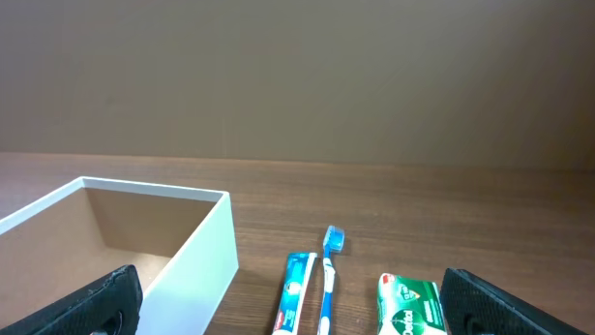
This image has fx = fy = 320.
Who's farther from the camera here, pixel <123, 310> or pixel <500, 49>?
pixel <500, 49>
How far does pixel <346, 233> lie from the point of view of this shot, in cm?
42.5 cm
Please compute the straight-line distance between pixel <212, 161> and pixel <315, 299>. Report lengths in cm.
40.6 cm
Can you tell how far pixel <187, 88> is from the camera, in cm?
59.5 cm
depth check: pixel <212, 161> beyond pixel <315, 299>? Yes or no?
yes
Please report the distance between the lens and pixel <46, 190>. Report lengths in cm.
54.5 cm
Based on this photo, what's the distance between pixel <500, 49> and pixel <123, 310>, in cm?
61.1 cm
